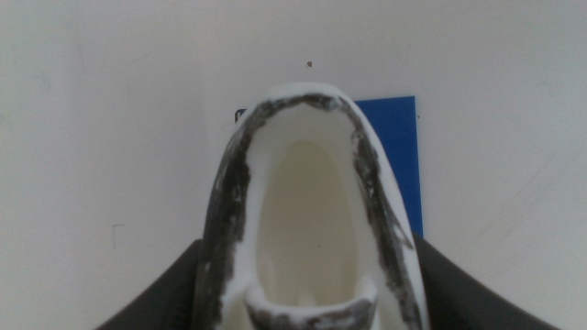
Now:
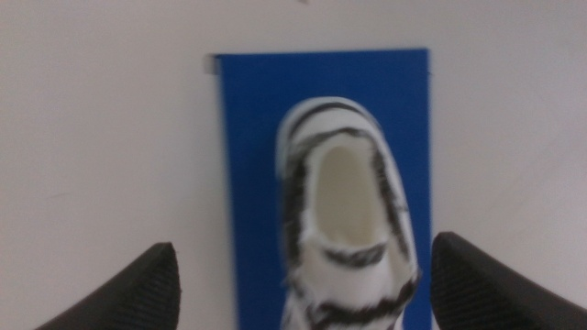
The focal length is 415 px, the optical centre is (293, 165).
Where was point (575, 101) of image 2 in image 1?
[557, 135]
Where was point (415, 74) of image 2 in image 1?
[405, 118]
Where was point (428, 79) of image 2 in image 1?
[416, 121]
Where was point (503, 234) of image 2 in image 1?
[497, 259]
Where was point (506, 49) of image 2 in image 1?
[487, 92]
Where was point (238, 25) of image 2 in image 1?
[257, 85]
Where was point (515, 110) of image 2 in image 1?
[500, 145]
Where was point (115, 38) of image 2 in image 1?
[164, 102]
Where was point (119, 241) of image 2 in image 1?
hidden
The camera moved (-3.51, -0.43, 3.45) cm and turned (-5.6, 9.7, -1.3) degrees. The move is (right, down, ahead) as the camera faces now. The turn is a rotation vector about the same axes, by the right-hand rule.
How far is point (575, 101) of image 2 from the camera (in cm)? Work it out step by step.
Match in image 1: (557, 135)
Lens distortion: small
Without the rotation = (557, 135) rotated by (5.6, -9.7, 1.3) degrees = (470, 103)
Shift in x = 470 - 575 = -105 px
Pixels from centre = 470 - 293 = 177 px
Depth = (focal length * move right - pixels from centre * move ahead) / shift = (415 * (-3.51) - 177 * 3.45) / (-105) = (-1456.65 - 610.65) / (-105) = -2067.3 / (-105) = 19.7 cm
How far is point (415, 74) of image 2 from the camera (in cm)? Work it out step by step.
Match in image 1: (405, 118)
Lens distortion: small
Without the rotation = (405, 118) rotated by (5.6, -9.7, 1.3) degrees = (335, 80)
Shift in x = 335 - 415 = -80 px
Pixels from centre = 335 - 293 = 42 px
Depth = (focal length * move right - pixels from centre * move ahead) / shift = (415 * (-3.51) - 42 * 3.45) / (-80) = (-1456.65 - 144.9) / (-80) = -1601.55 / (-80) = 20.0 cm
